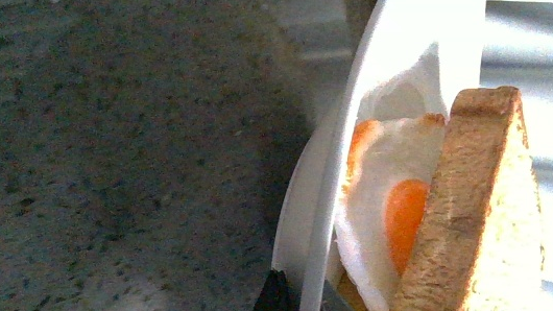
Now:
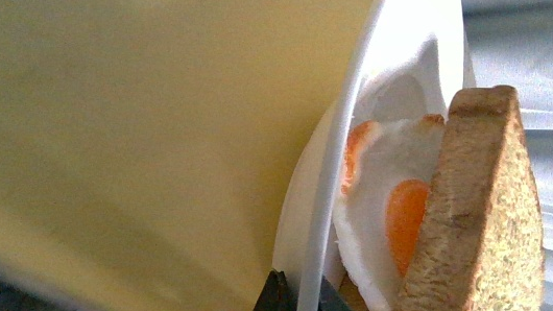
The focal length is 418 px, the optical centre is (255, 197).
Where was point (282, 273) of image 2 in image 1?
on the gripper
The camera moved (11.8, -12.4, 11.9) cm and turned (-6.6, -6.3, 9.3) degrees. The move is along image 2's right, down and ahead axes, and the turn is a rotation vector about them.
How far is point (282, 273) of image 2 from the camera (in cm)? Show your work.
In image 1: it moves with the camera, so can't triangulate
Depth by eye ≈ 9.8 cm
